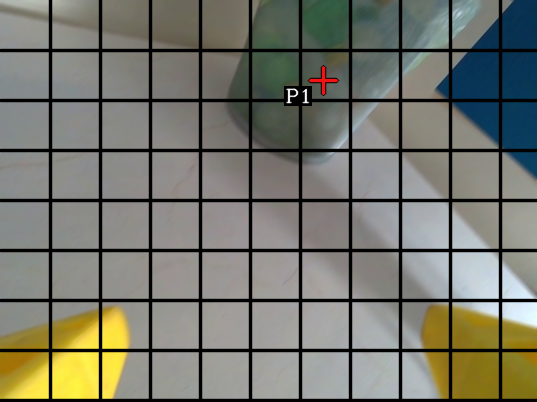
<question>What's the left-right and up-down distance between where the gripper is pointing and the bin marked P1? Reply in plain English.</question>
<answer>Move 6.5 cm right and 2.9 cm up to align with the bin marked P1.</answer>
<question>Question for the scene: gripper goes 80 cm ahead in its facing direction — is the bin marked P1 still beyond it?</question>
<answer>No.</answer>
